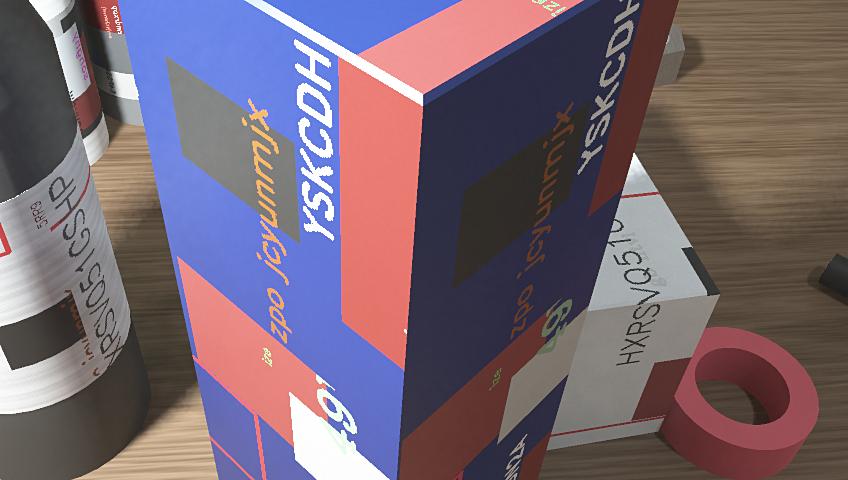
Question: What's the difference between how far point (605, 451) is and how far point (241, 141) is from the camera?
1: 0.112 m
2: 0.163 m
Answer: 2

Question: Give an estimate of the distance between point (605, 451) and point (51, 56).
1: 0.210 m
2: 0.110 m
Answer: 1

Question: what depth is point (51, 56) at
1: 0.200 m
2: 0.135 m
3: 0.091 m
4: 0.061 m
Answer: 1

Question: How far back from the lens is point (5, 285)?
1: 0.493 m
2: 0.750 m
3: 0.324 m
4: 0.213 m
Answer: 4

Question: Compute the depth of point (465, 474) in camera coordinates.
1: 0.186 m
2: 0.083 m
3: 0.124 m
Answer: 1

